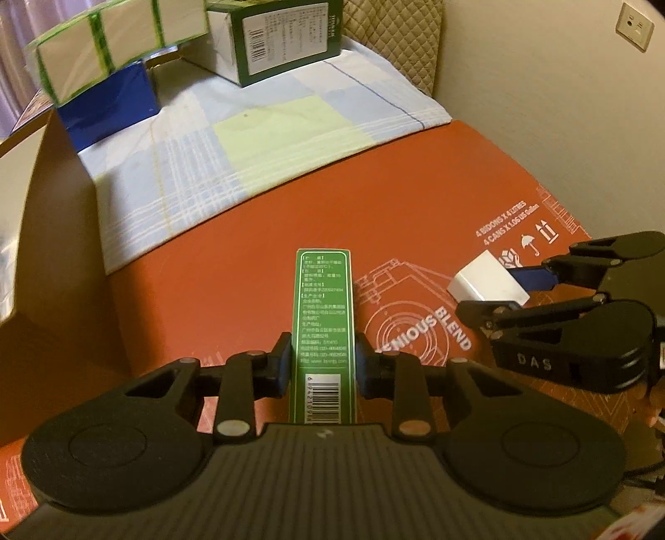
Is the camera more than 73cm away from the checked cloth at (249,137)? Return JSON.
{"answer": false}

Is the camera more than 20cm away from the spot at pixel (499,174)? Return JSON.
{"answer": true}

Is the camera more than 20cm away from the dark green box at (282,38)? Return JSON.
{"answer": true}

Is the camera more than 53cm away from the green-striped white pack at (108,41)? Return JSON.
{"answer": false}

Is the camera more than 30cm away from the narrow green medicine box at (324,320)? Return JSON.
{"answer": false}

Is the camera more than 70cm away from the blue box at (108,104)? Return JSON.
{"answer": false}

